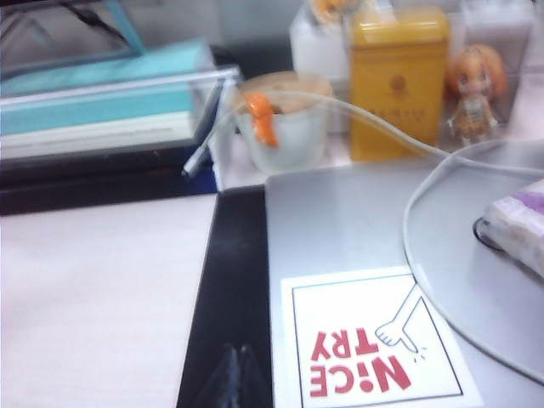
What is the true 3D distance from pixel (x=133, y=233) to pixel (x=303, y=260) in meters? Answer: 0.176
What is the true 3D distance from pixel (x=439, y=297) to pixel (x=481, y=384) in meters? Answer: 0.055
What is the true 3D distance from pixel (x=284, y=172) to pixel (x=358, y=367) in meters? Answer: 0.225
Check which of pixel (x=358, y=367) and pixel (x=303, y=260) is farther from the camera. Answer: pixel (x=303, y=260)
